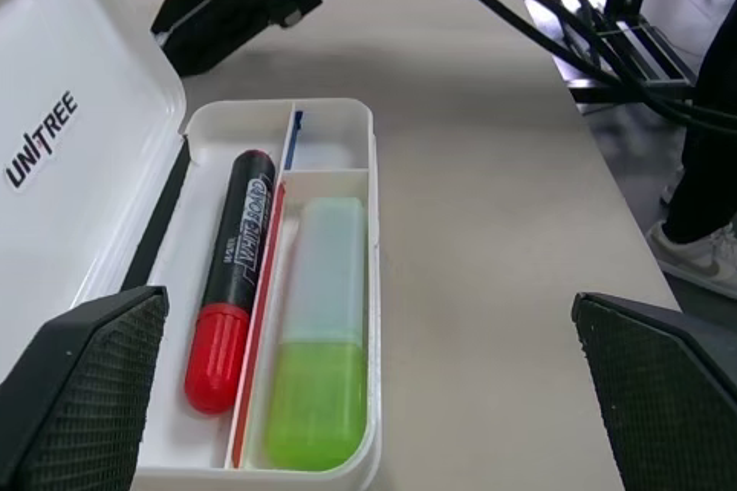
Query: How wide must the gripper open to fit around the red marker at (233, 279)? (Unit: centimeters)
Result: I'd estimate 1.6 centimeters.
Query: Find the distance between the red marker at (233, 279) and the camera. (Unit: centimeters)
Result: I'd say 18.8 centimeters.
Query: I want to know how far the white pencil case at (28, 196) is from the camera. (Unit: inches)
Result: I'd say 6.6 inches.
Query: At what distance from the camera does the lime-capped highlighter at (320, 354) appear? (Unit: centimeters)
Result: The lime-capped highlighter at (320, 354) sits about 16.4 centimeters away.
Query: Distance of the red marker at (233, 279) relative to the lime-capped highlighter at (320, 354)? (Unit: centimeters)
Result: Roughly 4.2 centimeters in a straight line.
